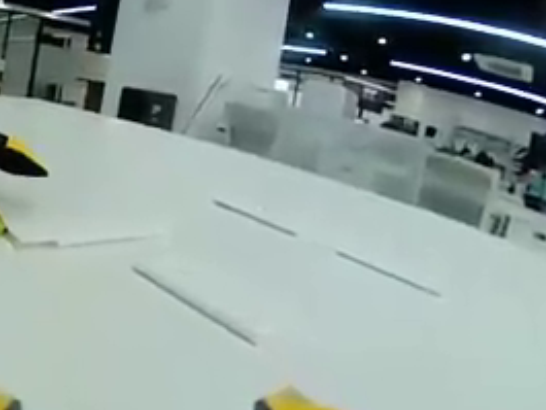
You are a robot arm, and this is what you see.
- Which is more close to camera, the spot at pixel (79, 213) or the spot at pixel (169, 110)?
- the spot at pixel (79, 213)
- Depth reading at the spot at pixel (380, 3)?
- ~455cm
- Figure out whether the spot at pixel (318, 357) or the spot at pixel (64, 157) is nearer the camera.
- the spot at pixel (318, 357)
